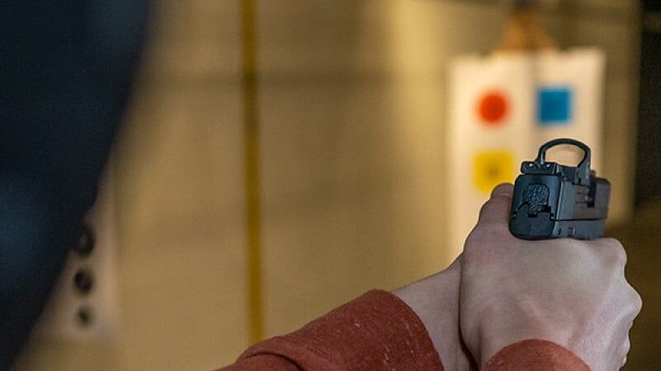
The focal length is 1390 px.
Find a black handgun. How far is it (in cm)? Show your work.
Position in the image: (559, 198)
Edge pixels: (512, 209), (610, 186)
Span in pixels = sqrt((610 - 512)^2 + (209 - 186)^2) = 101 px
Actual span ≈ 6.0 cm
Distance = focal length * actual span / span in pixels = 1390 * 6.0 / 101 = 82.6 cm
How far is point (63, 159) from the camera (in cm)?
57.6
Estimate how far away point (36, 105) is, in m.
0.565
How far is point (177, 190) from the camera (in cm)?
110.5
